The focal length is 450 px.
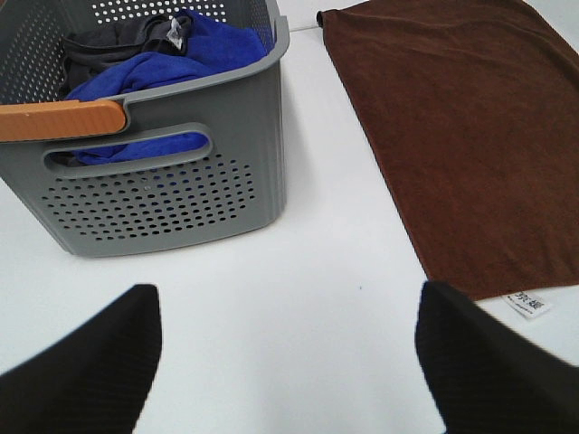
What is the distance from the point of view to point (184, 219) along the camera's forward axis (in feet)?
1.318

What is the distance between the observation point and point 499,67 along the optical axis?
60.8 cm

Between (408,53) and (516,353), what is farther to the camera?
(408,53)

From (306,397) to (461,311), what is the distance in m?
0.280

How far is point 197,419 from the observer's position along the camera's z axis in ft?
1.117

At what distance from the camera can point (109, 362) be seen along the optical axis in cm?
8.9

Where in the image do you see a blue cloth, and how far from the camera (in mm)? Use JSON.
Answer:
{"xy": [163, 68], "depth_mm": 495}

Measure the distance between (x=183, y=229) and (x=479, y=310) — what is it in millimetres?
342

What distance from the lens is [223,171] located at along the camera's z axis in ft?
1.204

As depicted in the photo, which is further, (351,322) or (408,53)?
(408,53)

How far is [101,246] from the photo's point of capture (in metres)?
0.419

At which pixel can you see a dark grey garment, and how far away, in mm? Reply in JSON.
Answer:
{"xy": [114, 46], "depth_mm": 529}

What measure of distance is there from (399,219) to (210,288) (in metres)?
0.199

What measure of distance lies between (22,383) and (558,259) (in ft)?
1.469

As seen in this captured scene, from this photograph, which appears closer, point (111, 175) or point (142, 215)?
point (111, 175)

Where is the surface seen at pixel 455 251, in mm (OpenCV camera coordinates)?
(158, 52, 423)

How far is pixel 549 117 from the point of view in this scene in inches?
21.20

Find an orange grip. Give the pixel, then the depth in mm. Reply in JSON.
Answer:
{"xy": [59, 119], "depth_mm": 289}

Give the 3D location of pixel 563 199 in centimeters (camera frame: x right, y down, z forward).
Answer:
(27.9, 0.2, 45.8)

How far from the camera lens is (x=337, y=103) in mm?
583
